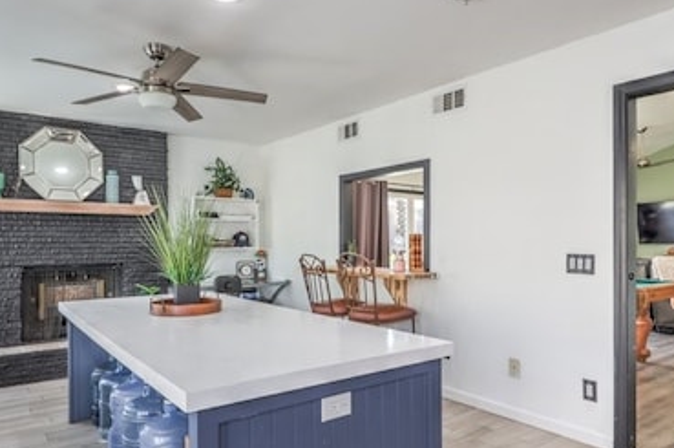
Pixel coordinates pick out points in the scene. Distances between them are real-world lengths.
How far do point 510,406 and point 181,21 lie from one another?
321 cm

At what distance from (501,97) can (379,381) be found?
252 cm

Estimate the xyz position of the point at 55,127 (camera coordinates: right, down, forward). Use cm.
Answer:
(-278, -95, 490)

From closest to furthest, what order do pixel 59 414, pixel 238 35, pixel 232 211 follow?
1. pixel 238 35
2. pixel 59 414
3. pixel 232 211

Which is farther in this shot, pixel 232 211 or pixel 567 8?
pixel 232 211

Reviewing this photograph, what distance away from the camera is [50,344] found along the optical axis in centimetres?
466

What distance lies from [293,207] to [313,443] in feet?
14.5

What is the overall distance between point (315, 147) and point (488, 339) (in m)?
2.84

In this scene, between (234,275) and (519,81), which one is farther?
(234,275)

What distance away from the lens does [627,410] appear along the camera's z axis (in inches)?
114

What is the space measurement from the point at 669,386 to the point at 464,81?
3005 mm

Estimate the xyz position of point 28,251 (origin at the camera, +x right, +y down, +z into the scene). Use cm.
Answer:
(-295, 27, 471)

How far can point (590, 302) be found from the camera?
9.99 ft

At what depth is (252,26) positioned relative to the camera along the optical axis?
113 inches

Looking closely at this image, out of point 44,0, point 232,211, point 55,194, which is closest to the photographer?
point 44,0

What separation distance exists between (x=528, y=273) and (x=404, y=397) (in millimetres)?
1881

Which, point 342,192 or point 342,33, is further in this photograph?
point 342,192

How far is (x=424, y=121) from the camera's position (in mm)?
4212

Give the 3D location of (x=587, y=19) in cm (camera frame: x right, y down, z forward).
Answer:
(136, -112, 284)

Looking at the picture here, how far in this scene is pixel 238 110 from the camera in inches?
185

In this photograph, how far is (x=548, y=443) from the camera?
10.0 ft

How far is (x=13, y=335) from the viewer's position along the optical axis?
4.54m

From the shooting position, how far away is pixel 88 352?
3414mm
